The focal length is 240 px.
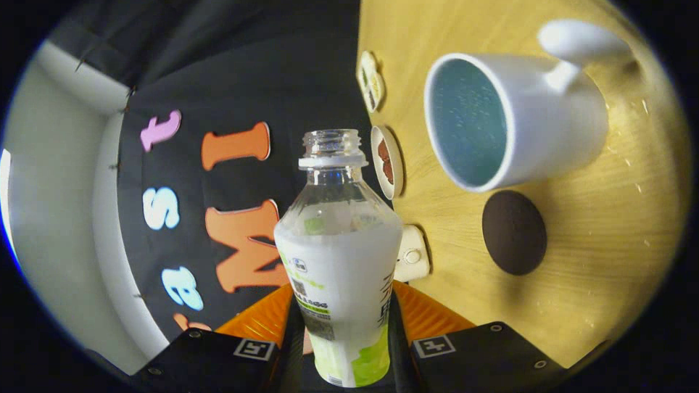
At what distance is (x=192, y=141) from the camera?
73.3cm

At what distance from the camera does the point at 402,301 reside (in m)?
0.11

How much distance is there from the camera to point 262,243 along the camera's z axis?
0.68 metres

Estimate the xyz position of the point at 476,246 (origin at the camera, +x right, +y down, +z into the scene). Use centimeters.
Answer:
(14.8, 6.9, 24.4)

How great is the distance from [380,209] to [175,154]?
95.1 centimetres

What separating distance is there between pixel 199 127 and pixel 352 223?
917 millimetres

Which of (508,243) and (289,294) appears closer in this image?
(289,294)

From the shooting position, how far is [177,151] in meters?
0.73

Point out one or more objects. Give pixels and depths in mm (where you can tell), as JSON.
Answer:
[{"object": "dark round coaster", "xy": [513, 232], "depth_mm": 170}, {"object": "white cup", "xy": [513, 117]}, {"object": "clear plastic bottle", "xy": [338, 251]}, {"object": "pale wall", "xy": [56, 201]}, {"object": "wooden table", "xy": [600, 259]}]

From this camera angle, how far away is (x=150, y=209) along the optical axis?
710 mm

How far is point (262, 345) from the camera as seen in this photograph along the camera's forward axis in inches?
2.73

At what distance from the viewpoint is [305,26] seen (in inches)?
28.55

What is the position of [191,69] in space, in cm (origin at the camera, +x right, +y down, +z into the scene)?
(-76.5, -68.4, 79.0)

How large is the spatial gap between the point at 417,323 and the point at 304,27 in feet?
3.59

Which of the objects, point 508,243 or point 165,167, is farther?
point 165,167

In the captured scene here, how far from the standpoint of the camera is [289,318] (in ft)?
0.33

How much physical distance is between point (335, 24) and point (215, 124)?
673 millimetres

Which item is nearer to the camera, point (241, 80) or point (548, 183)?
point (548, 183)
